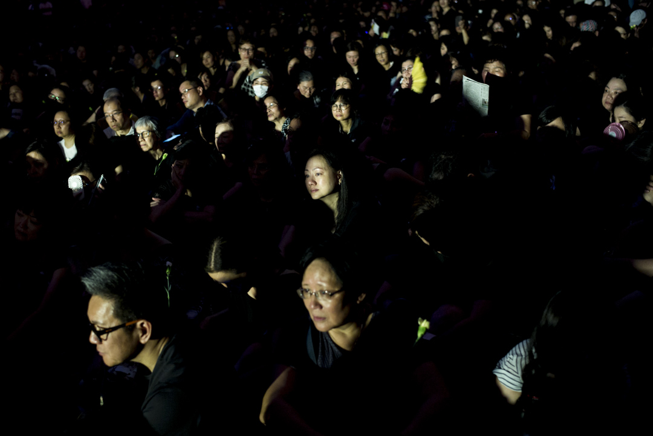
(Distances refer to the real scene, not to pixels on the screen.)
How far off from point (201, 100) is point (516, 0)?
9.01 metres

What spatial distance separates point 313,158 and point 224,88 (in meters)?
4.64

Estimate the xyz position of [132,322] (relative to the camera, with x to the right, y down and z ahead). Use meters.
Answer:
(-0.91, 0.49, 1.84)

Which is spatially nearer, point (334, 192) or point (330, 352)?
point (330, 352)

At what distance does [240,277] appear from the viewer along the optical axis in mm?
2559

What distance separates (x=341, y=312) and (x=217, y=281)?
1.05 metres

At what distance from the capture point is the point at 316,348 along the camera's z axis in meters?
2.03

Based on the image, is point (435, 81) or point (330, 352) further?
point (435, 81)

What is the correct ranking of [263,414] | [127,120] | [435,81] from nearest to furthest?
1. [263,414]
2. [127,120]
3. [435,81]

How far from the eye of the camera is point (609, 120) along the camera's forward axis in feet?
14.2

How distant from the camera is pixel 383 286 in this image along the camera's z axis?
2.54 metres

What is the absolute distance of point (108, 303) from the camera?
1831 millimetres

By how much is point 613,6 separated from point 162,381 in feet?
35.5

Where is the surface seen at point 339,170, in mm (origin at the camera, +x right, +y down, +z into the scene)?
(106, -384, 3199)

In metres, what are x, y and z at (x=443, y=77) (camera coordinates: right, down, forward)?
(1.95, -2.34, 6.55)

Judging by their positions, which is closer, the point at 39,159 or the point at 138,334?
the point at 138,334

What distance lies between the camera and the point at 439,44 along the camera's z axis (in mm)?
7652

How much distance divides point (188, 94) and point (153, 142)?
1.16m

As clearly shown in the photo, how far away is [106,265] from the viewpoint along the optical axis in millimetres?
1903

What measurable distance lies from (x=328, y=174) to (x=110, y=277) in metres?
1.76

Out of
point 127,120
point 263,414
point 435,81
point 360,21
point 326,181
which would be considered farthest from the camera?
point 360,21

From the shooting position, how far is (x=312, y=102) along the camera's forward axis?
5.96 meters

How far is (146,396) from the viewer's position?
1.70 meters
